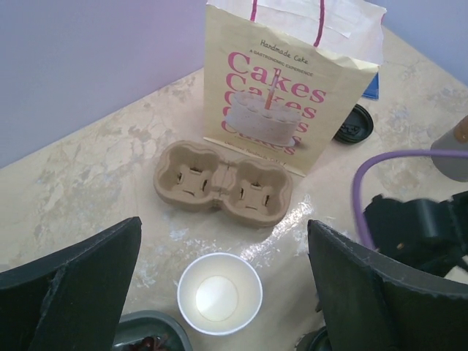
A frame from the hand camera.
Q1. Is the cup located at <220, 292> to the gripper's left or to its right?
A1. Left

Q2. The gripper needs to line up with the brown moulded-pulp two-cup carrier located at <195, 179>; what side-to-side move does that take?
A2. 0.064 m to the left

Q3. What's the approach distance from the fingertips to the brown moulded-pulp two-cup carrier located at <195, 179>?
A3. 0.244 m

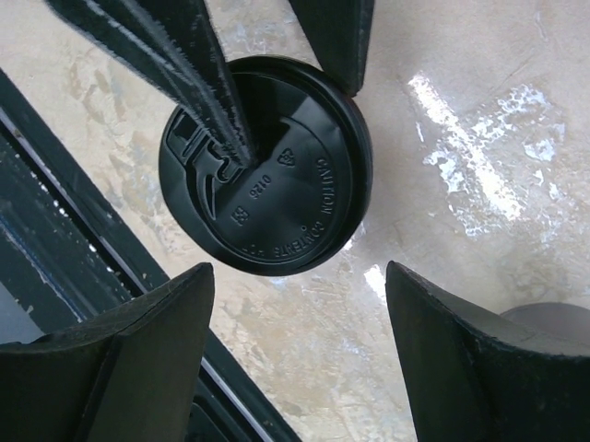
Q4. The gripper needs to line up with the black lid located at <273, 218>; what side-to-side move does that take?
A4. 0.010 m to the left

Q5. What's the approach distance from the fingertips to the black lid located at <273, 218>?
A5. 0.011 m

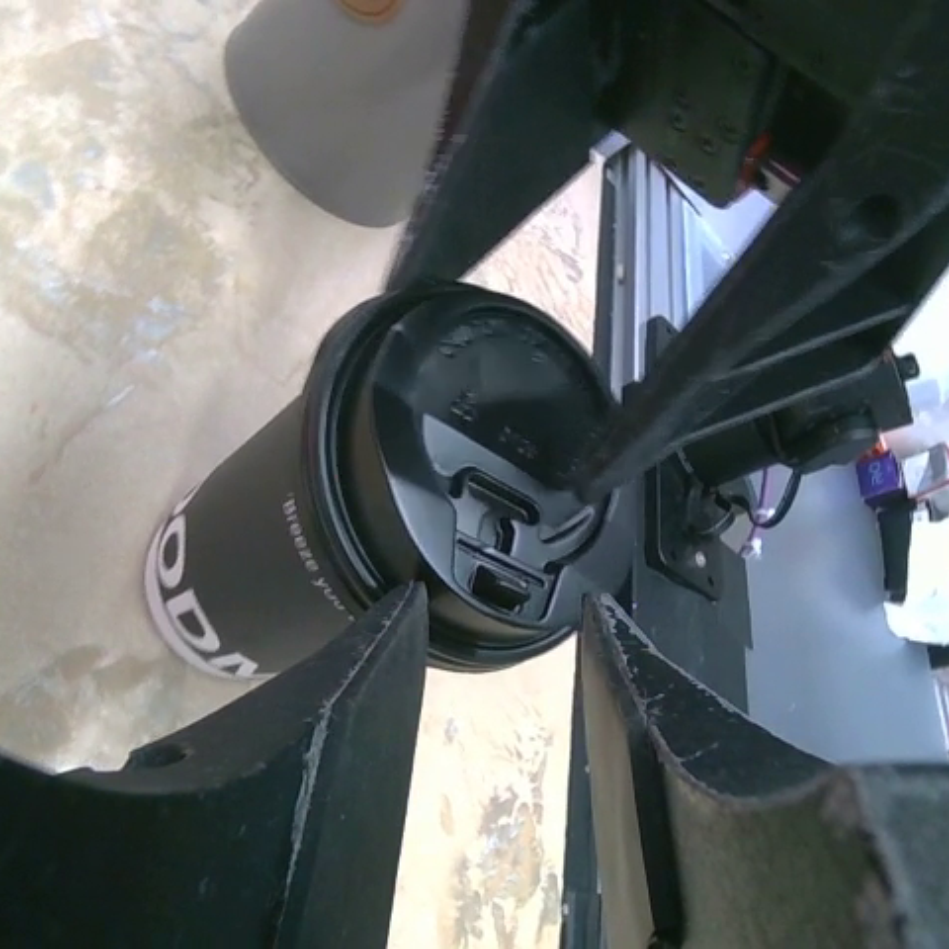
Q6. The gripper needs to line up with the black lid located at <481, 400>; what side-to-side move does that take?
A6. 0.006 m to the left

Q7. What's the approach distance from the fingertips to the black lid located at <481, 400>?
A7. 0.048 m

